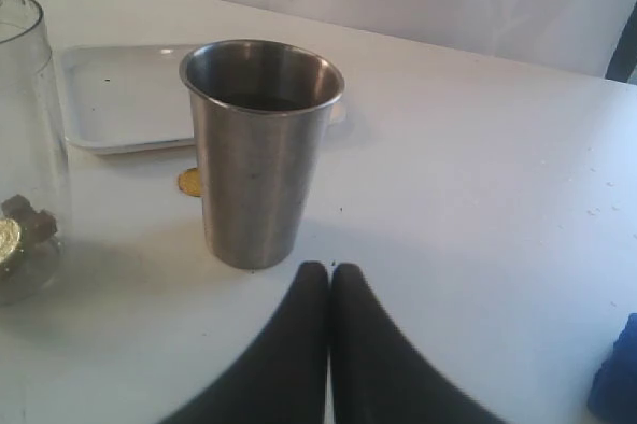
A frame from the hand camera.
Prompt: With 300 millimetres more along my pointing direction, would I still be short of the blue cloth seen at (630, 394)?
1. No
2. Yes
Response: 1

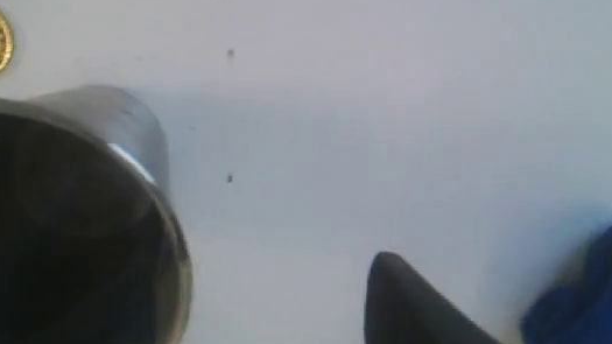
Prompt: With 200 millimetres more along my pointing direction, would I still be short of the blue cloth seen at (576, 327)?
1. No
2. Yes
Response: 1

